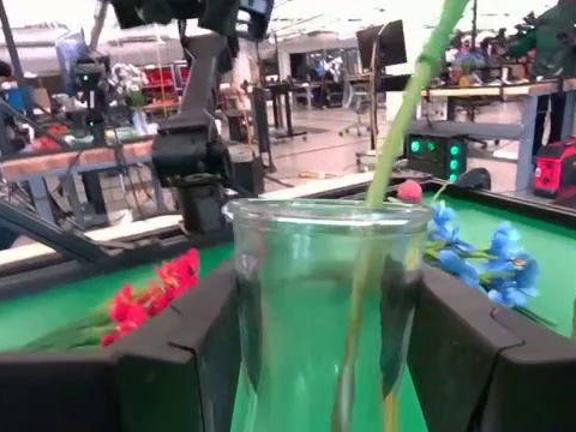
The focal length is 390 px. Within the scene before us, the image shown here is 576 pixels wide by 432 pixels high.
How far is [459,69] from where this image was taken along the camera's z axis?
10.495 ft

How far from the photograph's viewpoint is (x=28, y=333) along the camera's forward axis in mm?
343

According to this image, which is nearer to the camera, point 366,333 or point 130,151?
point 366,333

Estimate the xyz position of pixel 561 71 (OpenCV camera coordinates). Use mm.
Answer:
(2096, -1111, 3004)

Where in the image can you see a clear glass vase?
[312, 299]

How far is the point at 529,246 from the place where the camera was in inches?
16.40

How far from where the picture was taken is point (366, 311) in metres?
0.082

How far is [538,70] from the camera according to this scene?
9.919 ft

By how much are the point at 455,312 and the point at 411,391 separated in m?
0.196

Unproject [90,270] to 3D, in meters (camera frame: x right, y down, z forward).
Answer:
(-0.228, 0.063, 0.437)

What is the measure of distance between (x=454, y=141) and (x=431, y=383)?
3.330 meters

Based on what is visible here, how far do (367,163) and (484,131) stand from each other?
1185 millimetres

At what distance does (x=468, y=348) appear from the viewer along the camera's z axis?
0.223 feet

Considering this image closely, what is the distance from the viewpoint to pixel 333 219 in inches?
3.19

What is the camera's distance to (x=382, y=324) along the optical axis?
3.29 inches

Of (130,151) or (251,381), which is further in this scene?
(130,151)

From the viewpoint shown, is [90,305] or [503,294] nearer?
[503,294]

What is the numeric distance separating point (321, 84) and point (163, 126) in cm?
455.5
